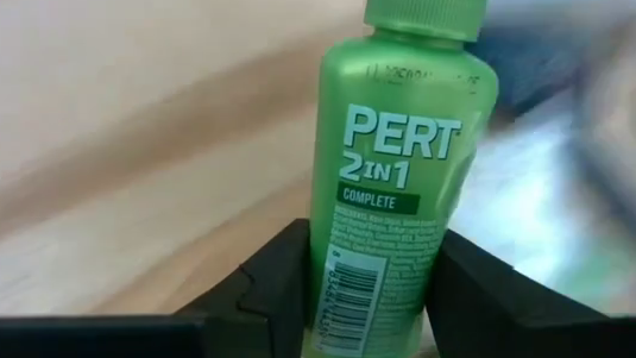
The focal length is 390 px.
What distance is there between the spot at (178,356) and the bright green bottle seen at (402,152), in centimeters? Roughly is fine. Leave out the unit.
5
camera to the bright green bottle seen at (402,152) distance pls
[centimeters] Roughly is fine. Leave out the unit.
7
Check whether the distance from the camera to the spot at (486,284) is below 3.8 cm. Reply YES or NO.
NO
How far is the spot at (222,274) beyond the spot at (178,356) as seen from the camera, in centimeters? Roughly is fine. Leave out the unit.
11
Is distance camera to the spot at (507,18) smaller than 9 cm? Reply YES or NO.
NO
